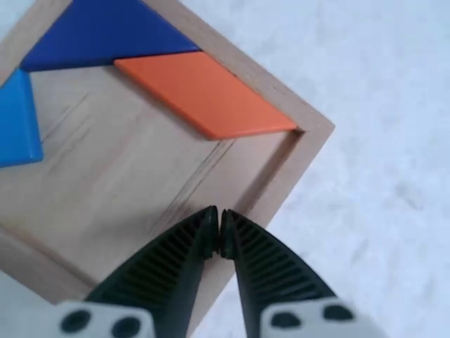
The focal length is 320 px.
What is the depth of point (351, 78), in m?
0.140
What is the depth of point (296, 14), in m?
0.138
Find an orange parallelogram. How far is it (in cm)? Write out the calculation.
Pixel: (204, 96)
Edge pixels: (185, 120), (225, 68)
Size in pixels = √((225 − 185)² + (120 − 68)²) = 66 px
True size ≈ 2.6 cm
Distance from the camera = focal length × true size / size in pixels = 320 × 2.6 / 66 = 12.6 cm
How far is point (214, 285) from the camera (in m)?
0.123
